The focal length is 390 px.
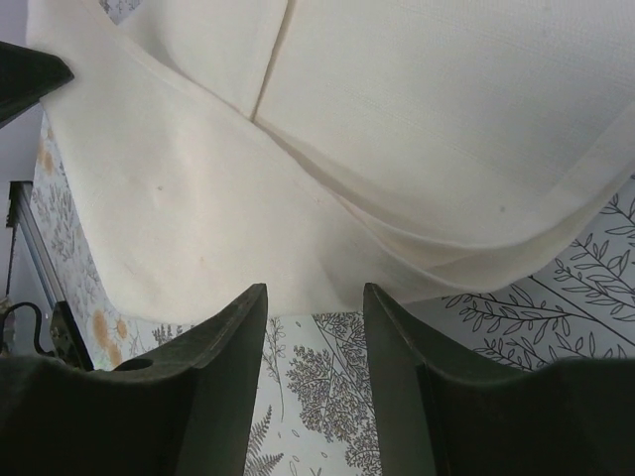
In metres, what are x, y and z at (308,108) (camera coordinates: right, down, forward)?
(-0.005, -0.064, 0.187)

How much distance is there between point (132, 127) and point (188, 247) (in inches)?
3.23

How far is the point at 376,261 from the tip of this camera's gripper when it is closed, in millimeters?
32

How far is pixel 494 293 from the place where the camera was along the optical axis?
141mm

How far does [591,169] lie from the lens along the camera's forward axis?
11.7 centimetres

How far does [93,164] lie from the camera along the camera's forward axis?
239mm

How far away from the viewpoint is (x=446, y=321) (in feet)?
0.504

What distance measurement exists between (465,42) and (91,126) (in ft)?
0.691

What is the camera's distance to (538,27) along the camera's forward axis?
123 millimetres

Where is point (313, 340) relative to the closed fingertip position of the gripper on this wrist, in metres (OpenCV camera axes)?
(-0.001, 0.032, 0.053)

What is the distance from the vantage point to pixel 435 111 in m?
0.147

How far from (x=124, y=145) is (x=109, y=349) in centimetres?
24.3

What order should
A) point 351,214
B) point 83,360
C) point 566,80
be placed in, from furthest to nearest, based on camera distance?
point 83,360
point 351,214
point 566,80

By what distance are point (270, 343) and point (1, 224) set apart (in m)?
0.609

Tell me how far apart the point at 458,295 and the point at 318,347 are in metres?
0.081

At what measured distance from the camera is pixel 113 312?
1.230 feet

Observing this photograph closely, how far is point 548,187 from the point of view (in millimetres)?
125

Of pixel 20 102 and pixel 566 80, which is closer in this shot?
pixel 566 80

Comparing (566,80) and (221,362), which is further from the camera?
(566,80)

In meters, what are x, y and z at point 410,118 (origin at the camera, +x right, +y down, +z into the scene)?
(0.037, -0.049, 0.154)

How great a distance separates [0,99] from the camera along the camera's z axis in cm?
18.6

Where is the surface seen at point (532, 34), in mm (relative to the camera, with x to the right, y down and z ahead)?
(69, -67, 124)

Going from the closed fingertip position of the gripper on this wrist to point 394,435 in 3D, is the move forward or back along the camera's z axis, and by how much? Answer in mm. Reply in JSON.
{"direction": "back", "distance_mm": 60}

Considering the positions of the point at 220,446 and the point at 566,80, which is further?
the point at 566,80

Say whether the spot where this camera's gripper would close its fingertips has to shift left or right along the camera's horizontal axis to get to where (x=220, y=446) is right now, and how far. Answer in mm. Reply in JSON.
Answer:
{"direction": "left", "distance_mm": 19}

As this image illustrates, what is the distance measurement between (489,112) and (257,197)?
123 mm

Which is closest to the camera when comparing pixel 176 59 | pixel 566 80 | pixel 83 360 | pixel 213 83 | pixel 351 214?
pixel 566 80
